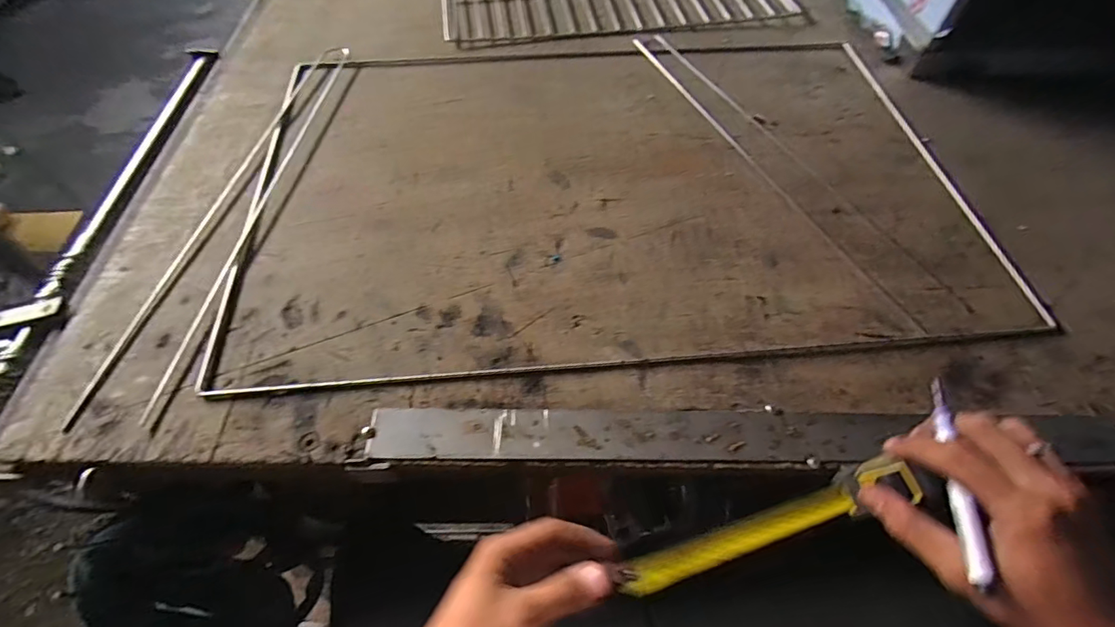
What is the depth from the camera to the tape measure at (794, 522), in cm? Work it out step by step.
Edges: (618, 580), (930, 472)
Actual size across the line of sight: about 23.3 cm
Apparent size = sqrt((930 - 618)^2 + (580 - 472)^2) = 330 px
Focal length: about 490 px
Depth = focal length * actual size / apparent size = 490 * 23.3 / 330 = 34.6 cm
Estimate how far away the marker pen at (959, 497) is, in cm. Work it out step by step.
Edges: (933, 380), (987, 592)
Actual size across the line of sight: about 13.6 cm
Apparent size = sqrt((987 - 933)^2 + (592 - 380)^2) = 219 px
Depth = focal length * actual size / apparent size = 490 * 13.6 / 219 = 30.4 cm
